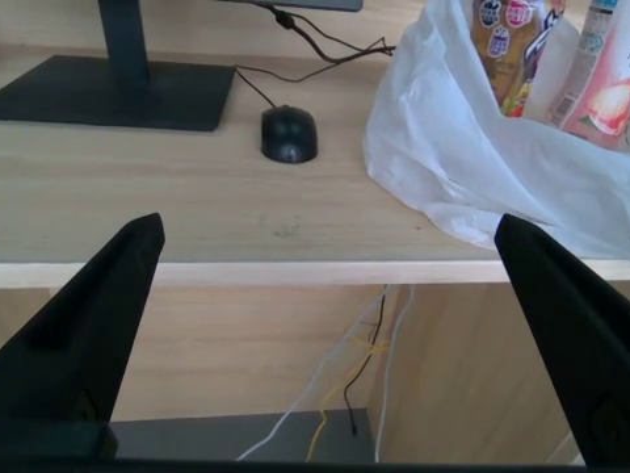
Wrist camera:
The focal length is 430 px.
The spot at pixel [470, 368] is less than 2m from camera, true? Yes or no? Yes.
The spot at pixel [589, 351] is less than 0.054m from camera, true? Yes or no? No.
The spot at pixel [567, 32] is less than 0.6m from camera, true? Yes or no? Yes.
The spot at pixel [435, 158] is less than 0.49m from camera, true? Yes or no? Yes.
The spot at pixel [532, 254] is less than 0.07m from camera, true? Yes or no? No.
The spot at pixel [138, 364] is less than 2m from camera, true? Yes or no? Yes.
Compute the depth of the spot at pixel [147, 199] in camera coordinates. Reply in plain English. I'd say 0.309m.
